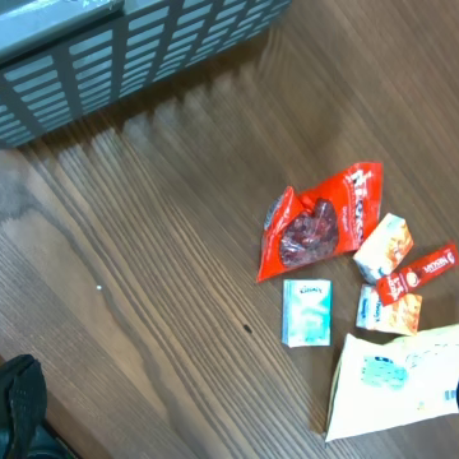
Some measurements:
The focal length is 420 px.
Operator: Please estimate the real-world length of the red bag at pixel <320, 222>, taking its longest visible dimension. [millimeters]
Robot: 147 mm
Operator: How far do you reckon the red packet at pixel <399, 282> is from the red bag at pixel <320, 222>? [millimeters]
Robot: 138 mm
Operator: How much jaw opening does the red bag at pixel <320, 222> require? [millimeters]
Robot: 76 mm
